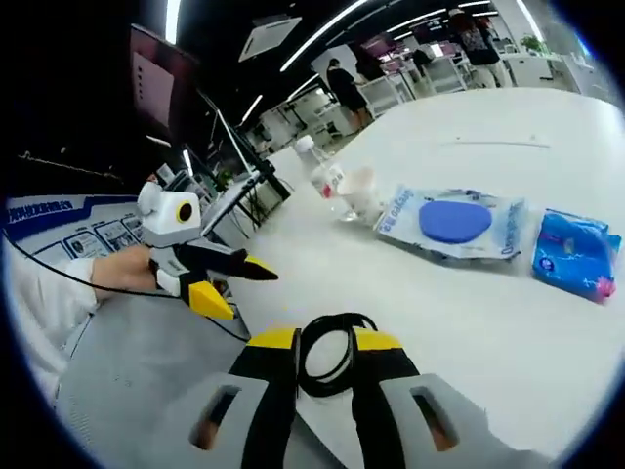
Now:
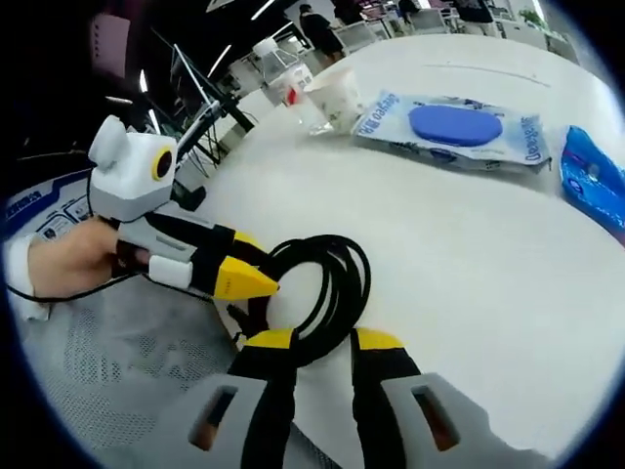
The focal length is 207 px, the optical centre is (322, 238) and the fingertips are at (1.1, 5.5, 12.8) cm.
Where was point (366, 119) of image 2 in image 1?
[386, 217]
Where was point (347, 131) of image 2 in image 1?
[370, 225]
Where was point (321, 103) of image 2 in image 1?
[351, 203]
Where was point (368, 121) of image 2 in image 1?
[387, 218]
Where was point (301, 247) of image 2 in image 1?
[329, 320]
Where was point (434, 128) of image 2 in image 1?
[436, 228]
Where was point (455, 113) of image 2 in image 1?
[455, 209]
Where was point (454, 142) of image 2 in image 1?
[450, 241]
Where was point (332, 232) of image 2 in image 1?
[353, 310]
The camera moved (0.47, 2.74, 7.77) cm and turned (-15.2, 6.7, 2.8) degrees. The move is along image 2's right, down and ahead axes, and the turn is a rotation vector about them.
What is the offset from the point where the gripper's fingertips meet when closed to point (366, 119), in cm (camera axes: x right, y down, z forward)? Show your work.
Same point in image 1: (386, 217)
Lens distortion: too large to triangulate
Depth by eye ~ 21.6 cm
Right of the camera ~ 5.4 cm
Down from the camera ~ -14.3 cm
Offset = (right, down, depth) - fingertips = (5.4, -14.3, 21.6) - (1.1, 5.5, 12.8) = (4.3, -19.8, 8.8) cm
Between the fingers? no
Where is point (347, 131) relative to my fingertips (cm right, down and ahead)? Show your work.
Same point in image 1: (370, 225)
Lens distortion: too large to triangulate
Depth by eye ~ 24.3 cm
Right of the camera ~ 3.3 cm
Down from the camera ~ -14.0 cm
Offset = (right, down, depth) - fingertips = (3.3, -14.0, 24.3) - (1.1, 5.5, 12.8) = (2.2, -19.5, 11.5) cm
Between the fingers? no
